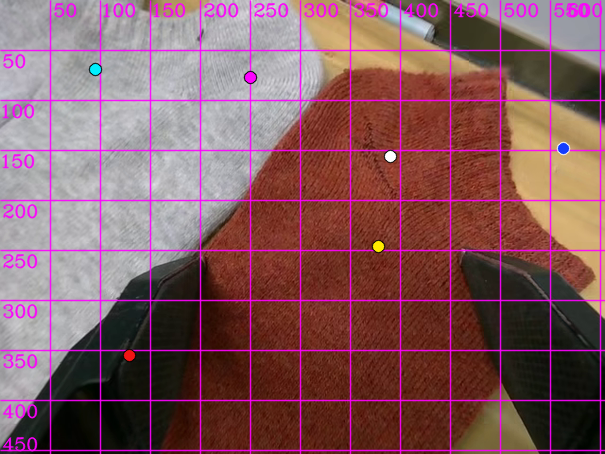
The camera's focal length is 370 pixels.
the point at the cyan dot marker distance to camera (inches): 5.1
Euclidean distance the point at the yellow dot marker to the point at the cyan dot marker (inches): 4.5
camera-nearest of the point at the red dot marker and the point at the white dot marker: point at the red dot marker
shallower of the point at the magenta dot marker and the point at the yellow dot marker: point at the yellow dot marker
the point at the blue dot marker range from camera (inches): 4.5
